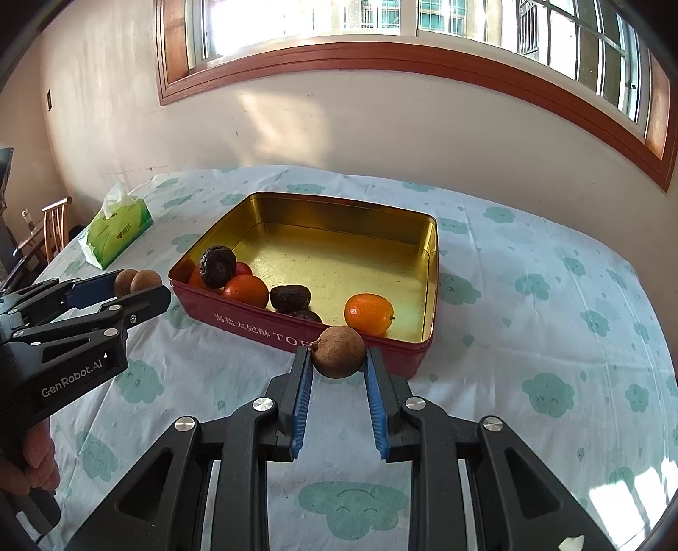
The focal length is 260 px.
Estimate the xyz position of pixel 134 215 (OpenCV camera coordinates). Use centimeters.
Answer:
(-34.3, -12.3, 33.2)

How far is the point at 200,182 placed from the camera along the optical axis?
0.491 metres

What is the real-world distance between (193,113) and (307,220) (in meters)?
0.651

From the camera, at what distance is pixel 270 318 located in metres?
0.183

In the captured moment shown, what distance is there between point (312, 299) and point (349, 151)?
0.449m

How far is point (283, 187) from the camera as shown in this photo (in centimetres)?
43.4

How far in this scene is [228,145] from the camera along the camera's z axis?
635mm

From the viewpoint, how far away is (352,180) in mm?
444

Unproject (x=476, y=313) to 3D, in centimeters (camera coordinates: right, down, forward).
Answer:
(14.0, 2.5, 23.6)

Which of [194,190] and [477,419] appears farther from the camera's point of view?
[194,190]

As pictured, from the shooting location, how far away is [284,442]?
65 millimetres

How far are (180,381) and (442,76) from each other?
24.73 inches

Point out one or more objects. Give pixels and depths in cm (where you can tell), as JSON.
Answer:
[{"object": "wooden chair", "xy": [56, 229]}, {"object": "green tissue pack", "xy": [118, 230], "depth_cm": 30.5}]

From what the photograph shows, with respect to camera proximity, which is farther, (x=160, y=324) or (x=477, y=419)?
(x=160, y=324)

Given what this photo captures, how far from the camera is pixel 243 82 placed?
1.587ft

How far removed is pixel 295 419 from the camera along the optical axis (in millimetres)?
73

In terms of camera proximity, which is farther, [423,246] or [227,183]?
[227,183]

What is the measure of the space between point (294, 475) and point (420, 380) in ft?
0.391
